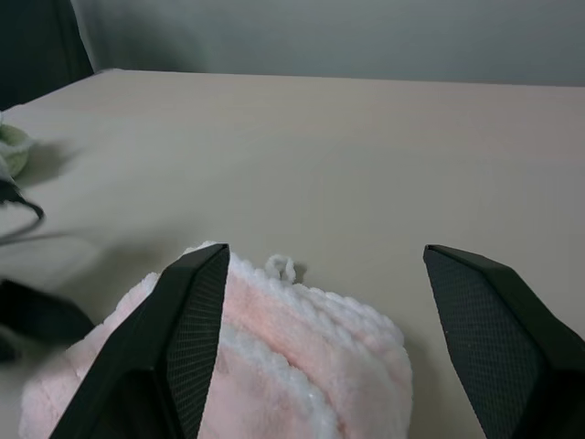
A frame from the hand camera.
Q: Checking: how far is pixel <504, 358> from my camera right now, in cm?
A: 6.7 centimetres
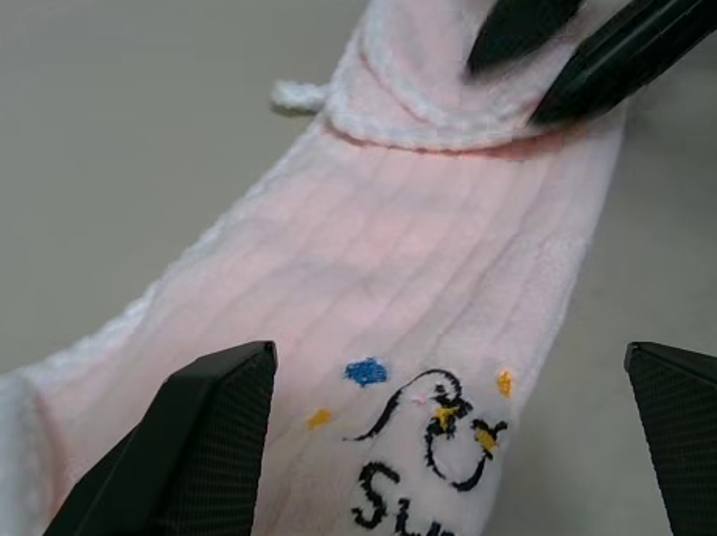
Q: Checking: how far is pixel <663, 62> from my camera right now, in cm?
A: 20.8 centimetres
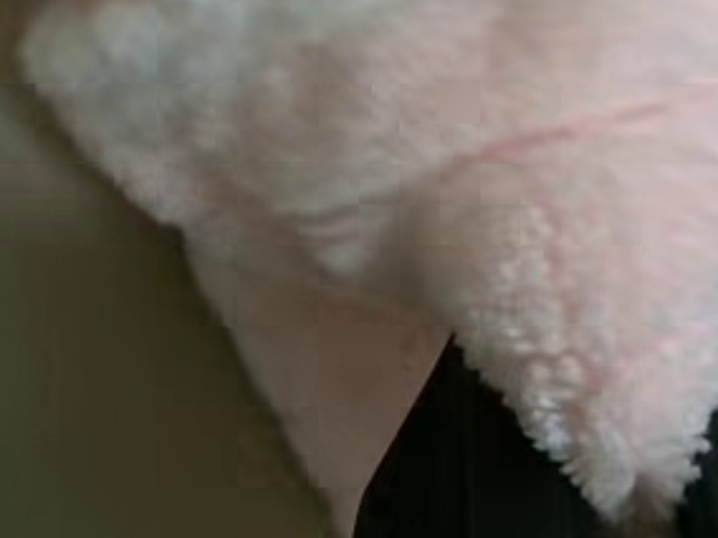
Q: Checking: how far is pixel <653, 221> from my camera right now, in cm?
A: 6.1 centimetres
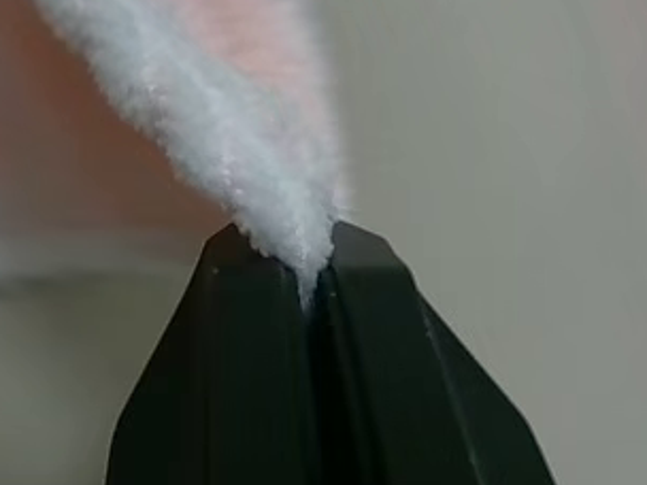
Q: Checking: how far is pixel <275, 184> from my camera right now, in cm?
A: 8.3 centimetres
